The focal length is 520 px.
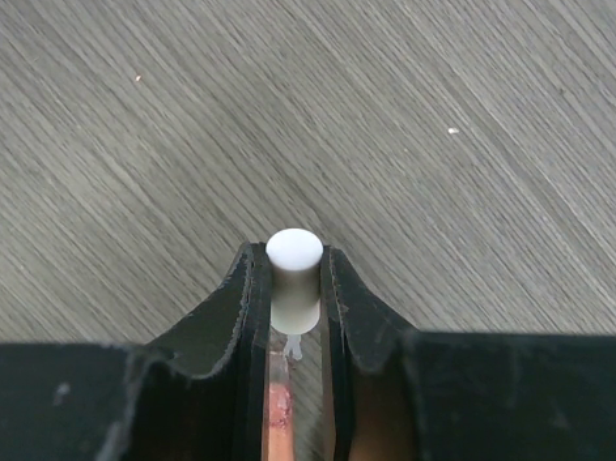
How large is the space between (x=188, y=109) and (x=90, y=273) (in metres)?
0.066

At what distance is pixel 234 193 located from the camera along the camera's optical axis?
0.178m

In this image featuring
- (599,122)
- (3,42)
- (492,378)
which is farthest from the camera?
(599,122)

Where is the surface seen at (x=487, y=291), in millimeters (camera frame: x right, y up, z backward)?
(65, -22, -189)

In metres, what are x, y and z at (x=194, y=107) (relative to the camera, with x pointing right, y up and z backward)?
(-0.039, 0.042, -0.175)

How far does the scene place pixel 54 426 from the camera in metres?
0.032

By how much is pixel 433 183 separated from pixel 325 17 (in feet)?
0.230

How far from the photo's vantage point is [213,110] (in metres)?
0.175

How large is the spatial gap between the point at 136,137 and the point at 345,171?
0.240 ft

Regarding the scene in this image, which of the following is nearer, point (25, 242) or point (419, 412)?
point (419, 412)

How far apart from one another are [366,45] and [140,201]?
0.315ft

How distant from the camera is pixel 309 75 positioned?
177 mm

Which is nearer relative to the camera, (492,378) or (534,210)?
(492,378)

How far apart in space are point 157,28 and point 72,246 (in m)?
0.080

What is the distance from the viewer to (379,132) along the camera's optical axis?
0.181 meters

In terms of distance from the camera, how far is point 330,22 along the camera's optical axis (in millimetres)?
176

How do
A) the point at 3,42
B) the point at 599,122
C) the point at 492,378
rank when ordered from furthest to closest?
the point at 599,122 > the point at 3,42 > the point at 492,378

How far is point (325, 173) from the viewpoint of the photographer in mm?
180

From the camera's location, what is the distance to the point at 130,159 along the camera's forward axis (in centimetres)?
17.4

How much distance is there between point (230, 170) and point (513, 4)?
0.119 m

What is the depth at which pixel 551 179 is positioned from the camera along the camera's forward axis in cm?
18.8

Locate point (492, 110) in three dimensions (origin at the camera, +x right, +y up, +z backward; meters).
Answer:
(0.067, 0.044, -0.184)
